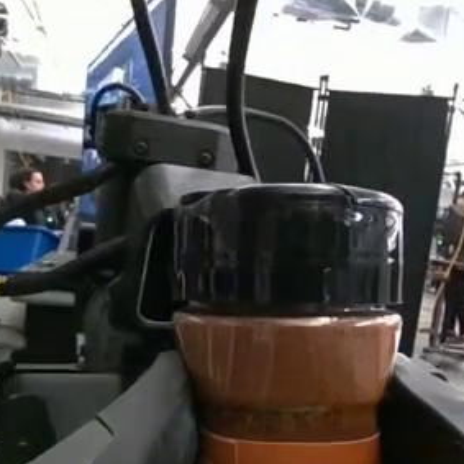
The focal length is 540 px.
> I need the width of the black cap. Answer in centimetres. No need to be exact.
2 centimetres
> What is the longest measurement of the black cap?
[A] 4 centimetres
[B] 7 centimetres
A
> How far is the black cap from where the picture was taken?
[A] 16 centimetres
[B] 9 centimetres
B
